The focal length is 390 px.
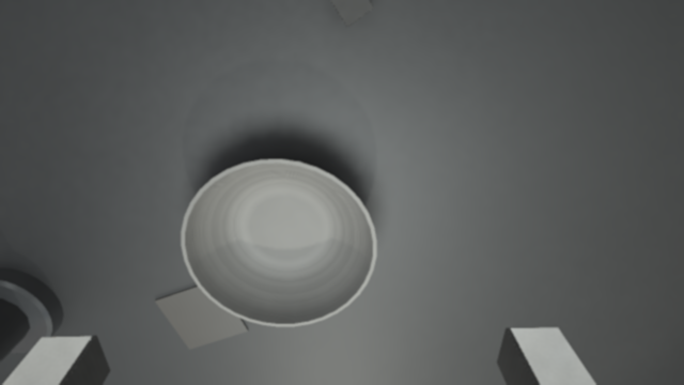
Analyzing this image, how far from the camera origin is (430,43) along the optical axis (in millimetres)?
297

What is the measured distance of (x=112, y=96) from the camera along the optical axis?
309 mm

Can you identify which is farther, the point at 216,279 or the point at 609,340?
the point at 609,340

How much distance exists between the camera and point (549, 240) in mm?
368

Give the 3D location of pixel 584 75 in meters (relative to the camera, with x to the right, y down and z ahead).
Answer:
(0.189, -0.091, 0.308)

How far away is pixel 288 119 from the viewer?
1.045 feet

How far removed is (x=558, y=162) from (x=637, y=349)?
25.2 centimetres

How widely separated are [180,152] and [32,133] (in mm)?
118

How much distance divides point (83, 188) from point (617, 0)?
448mm

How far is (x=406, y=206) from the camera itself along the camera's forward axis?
352 mm

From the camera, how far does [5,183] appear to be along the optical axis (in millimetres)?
338

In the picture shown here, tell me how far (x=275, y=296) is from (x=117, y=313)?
16.9 cm

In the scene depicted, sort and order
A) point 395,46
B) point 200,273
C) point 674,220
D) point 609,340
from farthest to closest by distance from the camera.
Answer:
point 609,340 > point 674,220 > point 200,273 > point 395,46

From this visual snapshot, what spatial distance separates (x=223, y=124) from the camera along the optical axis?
0.32m

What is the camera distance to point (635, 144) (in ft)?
1.09

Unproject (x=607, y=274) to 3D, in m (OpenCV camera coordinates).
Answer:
(0.259, 0.080, 0.384)

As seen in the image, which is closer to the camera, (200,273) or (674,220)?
(200,273)
